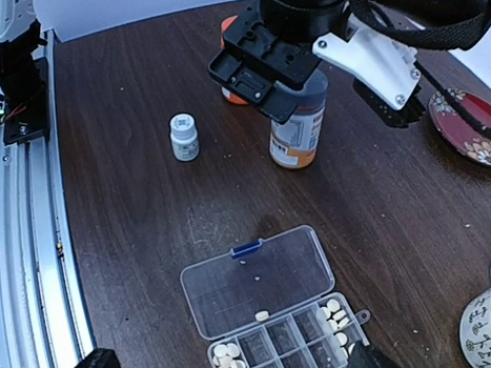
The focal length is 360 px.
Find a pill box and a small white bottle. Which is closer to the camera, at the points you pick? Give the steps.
Pill box: at (279, 274), depth: about 32.4 cm
Small white bottle: at (183, 123), depth: about 37.5 cm
Compare the depths: 32.4 < 37.5
Closer to the camera: pill box
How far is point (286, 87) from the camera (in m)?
0.246
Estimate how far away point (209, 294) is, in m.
0.312
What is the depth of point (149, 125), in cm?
44.4
